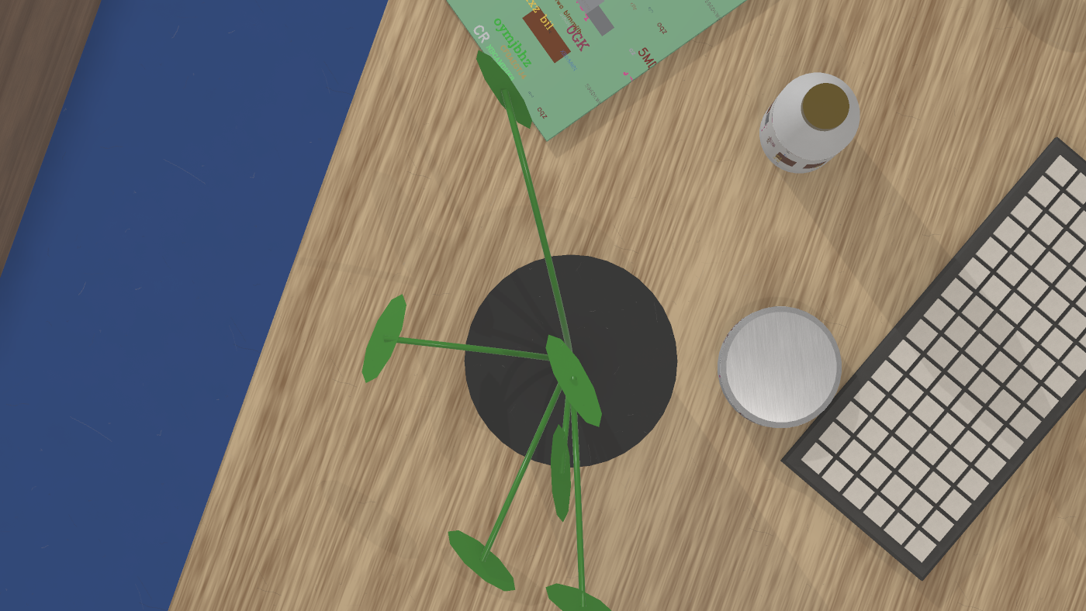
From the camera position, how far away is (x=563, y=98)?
6.292ft

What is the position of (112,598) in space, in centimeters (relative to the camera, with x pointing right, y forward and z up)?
(-41.3, 260.3, -28.1)

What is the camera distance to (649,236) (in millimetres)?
1924

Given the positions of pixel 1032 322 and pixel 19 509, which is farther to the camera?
pixel 19 509

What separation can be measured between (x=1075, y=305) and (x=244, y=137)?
3.231 feet

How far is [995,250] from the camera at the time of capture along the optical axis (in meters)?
1.907

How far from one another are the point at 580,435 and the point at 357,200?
26.1cm

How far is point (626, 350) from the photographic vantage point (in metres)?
1.794

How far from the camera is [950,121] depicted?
1.927 meters

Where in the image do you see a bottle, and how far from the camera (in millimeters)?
(809,122), 1747 millimeters

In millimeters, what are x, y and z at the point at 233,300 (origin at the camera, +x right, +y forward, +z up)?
(-299, 2613, 5)

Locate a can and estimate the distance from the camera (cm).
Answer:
(779, 367), 188.6 cm

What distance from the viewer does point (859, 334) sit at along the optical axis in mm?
1922

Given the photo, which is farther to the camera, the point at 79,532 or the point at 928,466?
the point at 79,532

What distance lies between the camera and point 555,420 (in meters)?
1.793

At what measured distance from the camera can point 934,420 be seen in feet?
6.242

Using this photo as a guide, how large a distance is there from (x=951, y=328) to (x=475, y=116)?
0.368 m

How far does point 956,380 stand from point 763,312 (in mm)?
147

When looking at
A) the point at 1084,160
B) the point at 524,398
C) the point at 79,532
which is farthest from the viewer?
the point at 79,532
